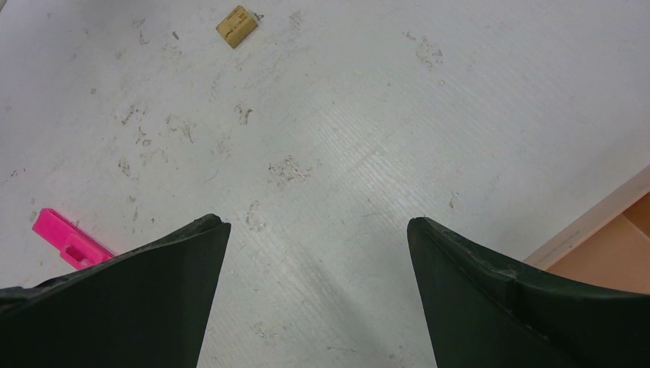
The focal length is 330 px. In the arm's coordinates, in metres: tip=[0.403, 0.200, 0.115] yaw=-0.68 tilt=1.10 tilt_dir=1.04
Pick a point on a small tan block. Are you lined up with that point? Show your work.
Small tan block: at (238, 24)
Going straight down, the gripper lands at: (356, 236)
Offset right in the image ≈ -0.101 m
Offset up in the image ≈ 0.188 m
Image right, in the arm's axes = (cos(yaw), sin(yaw)) = (cos(-0.68), sin(-0.68)) = (0.778, -0.629)
Image up, in the arm's axes = (-sin(yaw), cos(yaw)) = (0.629, 0.778)
Move = offset right * image right + offset up * image up = -0.101 * (0.778, -0.629) + 0.188 * (0.629, 0.778) = (0.040, 0.210) m
Goal = tip + move = (0.403, 0.200) + (0.040, 0.210) = (0.443, 0.410) m
Length of the move = sqrt(0.040^2 + 0.210^2) = 0.214 m
Lined up (within 0.02 m)? 0.214 >= 0.02, so no
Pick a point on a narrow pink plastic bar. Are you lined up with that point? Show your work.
Narrow pink plastic bar: at (82, 251)
Going straight down, the gripper lands at: (356, 236)
Offset right in the image ≈ -0.254 m
Offset up in the image ≈ -0.012 m
Image right, in the arm's axes = (cos(yaw), sin(yaw)) = (cos(-0.68), sin(-0.68)) = (0.778, -0.629)
Image up, in the arm's axes = (-sin(yaw), cos(yaw)) = (0.629, 0.778)
Move = offset right * image right + offset up * image up = -0.254 * (0.778, -0.629) + (-0.012) * (0.629, 0.778) = (-0.205, 0.150) m
Goal = tip + move = (0.403, 0.200) + (-0.205, 0.150) = (0.198, 0.350) m
Length of the move = sqrt((-0.205)^2 + 0.150^2) = 0.254 m
Lined up (within 0.02 m)? 0.254 >= 0.02, so no
